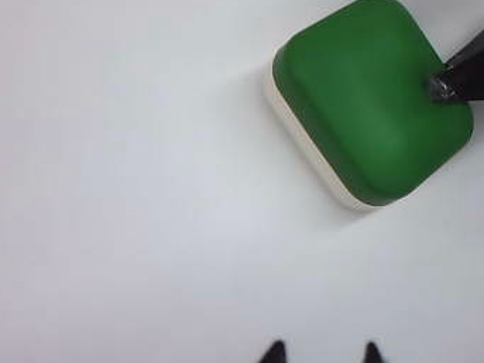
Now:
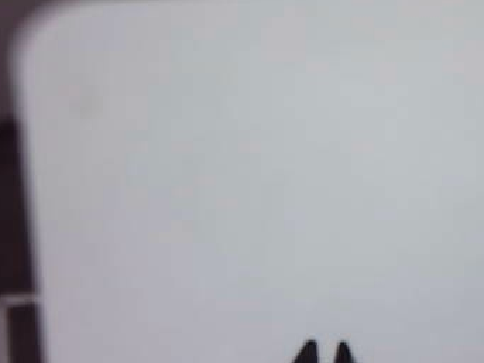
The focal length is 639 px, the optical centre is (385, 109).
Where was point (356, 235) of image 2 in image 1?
[40, 185]
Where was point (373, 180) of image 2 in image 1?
[59, 114]
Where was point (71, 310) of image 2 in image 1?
out of view
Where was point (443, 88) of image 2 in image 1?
out of view
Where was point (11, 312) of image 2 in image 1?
out of view
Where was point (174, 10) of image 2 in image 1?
out of view
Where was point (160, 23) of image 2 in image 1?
out of view
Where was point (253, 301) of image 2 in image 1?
out of view
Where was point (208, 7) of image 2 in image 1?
out of view
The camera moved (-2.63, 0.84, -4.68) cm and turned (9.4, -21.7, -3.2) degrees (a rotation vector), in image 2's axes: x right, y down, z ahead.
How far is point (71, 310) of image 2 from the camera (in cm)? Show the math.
Same point in image 1: out of view, so can't triangulate
Estimated depth ≈ 35.0 cm
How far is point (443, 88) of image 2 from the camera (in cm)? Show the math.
Same point in image 1: out of view, so can't triangulate
Estimated depth ≈ 43.5 cm
